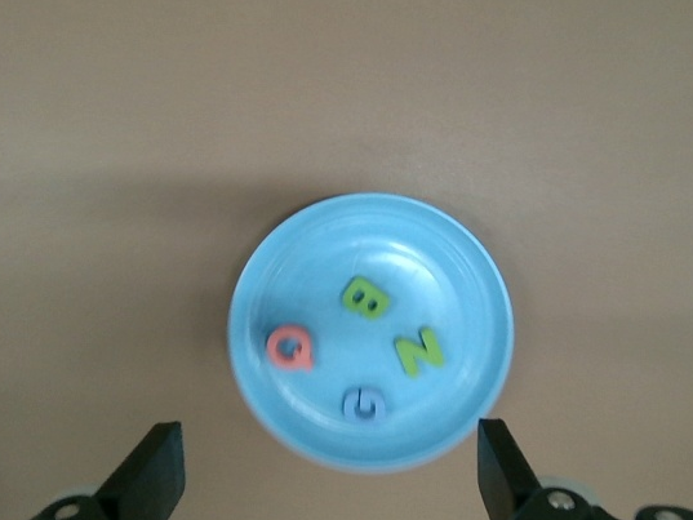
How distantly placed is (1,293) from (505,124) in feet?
1.289

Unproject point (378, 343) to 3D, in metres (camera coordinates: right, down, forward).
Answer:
(0.024, 0.062, 0.372)

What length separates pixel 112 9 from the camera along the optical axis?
352 mm

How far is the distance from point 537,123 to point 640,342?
183mm

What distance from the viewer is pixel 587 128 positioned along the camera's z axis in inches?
13.83

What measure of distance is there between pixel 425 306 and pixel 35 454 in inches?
12.65

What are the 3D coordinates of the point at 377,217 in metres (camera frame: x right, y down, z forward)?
(0.022, -0.030, 0.350)

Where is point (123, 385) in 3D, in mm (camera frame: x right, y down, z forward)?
(-169, 95, 386)

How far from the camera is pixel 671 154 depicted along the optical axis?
13.84 inches

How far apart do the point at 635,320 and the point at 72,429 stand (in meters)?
0.436

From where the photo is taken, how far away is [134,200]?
14.51 inches

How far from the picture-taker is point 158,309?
378mm

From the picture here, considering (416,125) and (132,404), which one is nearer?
(416,125)

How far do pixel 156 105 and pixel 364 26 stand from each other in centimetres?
15.9

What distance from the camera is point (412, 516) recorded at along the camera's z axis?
39.0 cm

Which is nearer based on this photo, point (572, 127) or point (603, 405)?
point (572, 127)

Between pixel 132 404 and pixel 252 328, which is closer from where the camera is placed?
pixel 252 328

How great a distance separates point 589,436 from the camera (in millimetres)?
378

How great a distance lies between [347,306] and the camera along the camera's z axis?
36.3cm

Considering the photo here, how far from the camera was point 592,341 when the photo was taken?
370mm

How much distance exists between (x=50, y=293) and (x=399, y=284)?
0.853 ft
